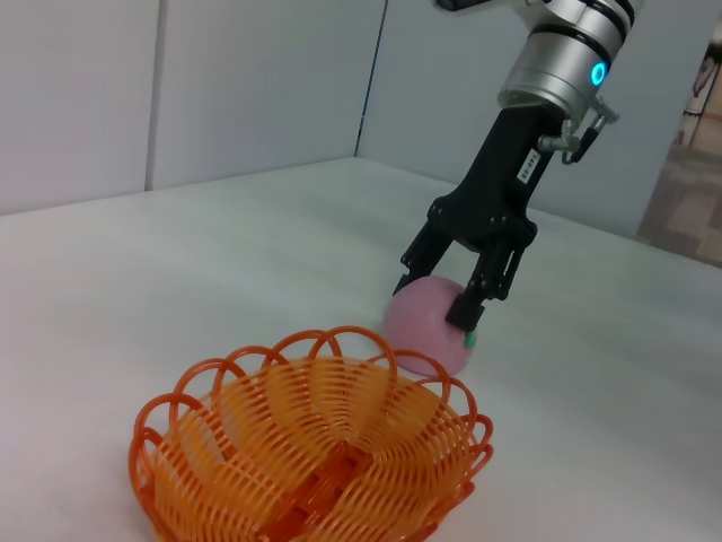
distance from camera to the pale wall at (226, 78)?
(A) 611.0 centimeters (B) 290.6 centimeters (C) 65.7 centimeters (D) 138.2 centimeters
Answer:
C
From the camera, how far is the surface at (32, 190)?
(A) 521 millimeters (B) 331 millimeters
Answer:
A
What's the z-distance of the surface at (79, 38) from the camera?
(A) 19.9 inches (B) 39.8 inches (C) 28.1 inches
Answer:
A
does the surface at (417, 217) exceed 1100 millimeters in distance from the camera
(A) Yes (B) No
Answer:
B
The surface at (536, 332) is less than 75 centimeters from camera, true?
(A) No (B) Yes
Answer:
B
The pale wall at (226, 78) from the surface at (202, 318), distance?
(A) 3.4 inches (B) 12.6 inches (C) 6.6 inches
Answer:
B
